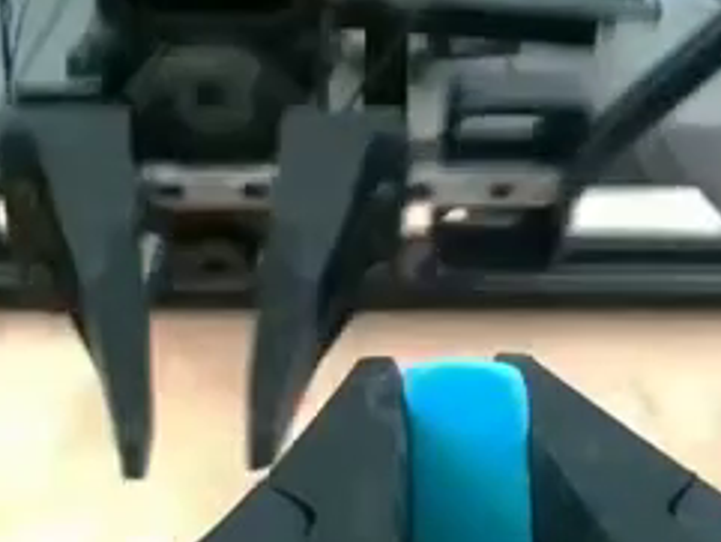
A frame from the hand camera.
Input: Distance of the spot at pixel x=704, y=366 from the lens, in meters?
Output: 0.524 meters
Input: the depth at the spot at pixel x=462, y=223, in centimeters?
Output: 23.8 centimeters
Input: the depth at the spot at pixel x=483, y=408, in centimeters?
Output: 9.0 centimeters
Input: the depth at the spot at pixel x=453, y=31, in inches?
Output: 39.9 inches
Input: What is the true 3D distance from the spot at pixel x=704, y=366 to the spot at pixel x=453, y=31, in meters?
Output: 0.584 meters
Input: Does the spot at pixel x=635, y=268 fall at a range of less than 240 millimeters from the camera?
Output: no
